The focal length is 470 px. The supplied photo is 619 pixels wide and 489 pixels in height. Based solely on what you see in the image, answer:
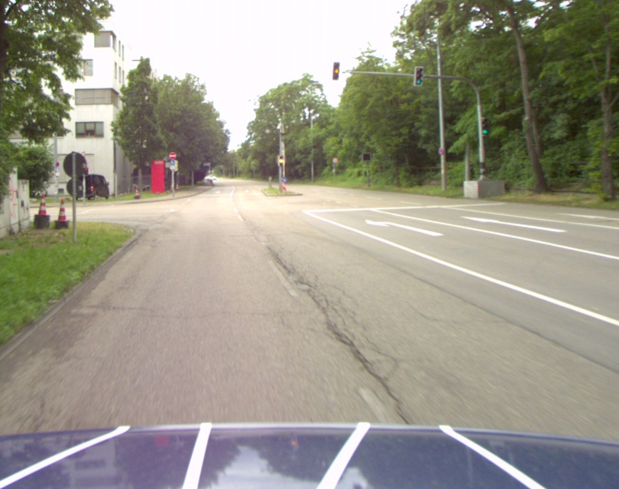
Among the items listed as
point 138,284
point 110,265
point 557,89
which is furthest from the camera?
point 557,89

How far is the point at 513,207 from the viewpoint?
22301 millimetres

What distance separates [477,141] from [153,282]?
26.0 m

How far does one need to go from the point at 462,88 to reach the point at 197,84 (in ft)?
108

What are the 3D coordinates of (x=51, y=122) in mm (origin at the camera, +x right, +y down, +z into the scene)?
(-10663, -4925, 17029)

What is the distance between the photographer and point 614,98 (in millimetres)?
23603

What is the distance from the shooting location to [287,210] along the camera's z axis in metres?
23.2

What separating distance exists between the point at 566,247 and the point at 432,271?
4.09 meters

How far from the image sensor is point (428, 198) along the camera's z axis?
30.3 metres

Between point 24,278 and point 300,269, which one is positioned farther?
point 300,269

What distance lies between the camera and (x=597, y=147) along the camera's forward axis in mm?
22060

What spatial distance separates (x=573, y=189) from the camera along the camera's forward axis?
2307cm

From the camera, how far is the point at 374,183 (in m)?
45.4

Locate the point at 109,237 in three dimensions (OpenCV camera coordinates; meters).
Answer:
(-5.78, -0.15, 12.51)

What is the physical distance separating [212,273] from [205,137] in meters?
46.1

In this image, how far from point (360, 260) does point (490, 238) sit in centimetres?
403

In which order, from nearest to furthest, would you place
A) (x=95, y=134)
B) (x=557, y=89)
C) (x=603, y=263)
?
(x=603, y=263)
(x=557, y=89)
(x=95, y=134)

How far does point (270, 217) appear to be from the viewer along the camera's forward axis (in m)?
20.0

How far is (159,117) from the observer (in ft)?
144

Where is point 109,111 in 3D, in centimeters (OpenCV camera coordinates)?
(-2359, -1539, 4986)

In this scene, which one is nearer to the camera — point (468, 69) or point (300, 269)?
point (300, 269)

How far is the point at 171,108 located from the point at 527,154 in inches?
1673

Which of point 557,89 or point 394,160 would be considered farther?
point 394,160
